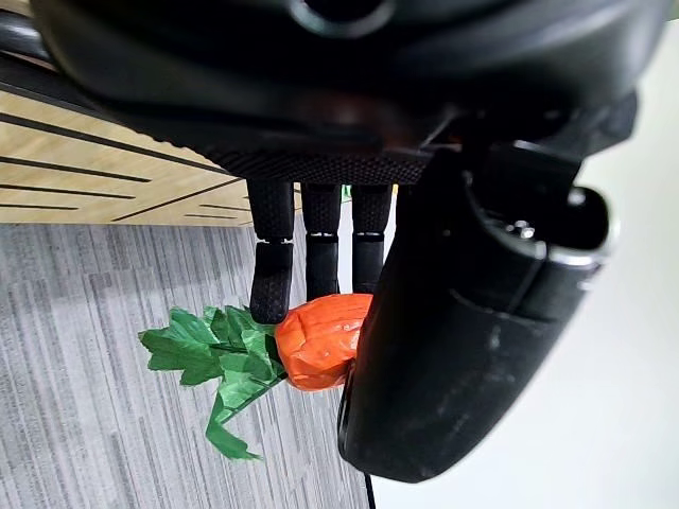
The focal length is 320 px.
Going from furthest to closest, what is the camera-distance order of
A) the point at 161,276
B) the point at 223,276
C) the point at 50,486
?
the point at 223,276, the point at 161,276, the point at 50,486

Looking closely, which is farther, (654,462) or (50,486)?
(654,462)

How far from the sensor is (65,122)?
26.3 cm

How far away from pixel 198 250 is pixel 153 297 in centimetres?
22.0

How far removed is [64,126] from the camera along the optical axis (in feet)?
0.881

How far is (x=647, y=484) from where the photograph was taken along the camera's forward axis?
100.1 centimetres

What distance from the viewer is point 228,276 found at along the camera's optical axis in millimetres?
1142

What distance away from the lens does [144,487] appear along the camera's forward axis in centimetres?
75.2

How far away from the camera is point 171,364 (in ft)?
0.520

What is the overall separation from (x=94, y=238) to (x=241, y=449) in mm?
838

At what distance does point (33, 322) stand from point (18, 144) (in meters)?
0.502

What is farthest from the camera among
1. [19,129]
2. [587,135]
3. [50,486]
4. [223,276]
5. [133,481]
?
[223,276]

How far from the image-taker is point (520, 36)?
3.8 centimetres

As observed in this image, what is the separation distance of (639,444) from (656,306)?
17.54 inches

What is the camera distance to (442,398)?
0.200ft

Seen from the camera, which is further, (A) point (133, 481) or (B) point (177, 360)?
(A) point (133, 481)

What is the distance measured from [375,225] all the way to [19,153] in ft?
1.201

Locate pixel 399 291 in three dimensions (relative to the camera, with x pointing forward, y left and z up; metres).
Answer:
(0.059, -0.008, -0.005)

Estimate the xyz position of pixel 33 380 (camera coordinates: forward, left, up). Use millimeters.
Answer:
(590, 598, -215)

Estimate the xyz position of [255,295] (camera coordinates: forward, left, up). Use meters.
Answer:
(0.146, 0.045, -0.014)

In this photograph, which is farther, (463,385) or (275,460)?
(275,460)

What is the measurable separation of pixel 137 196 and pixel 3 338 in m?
0.364

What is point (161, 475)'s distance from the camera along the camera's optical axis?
0.797 meters
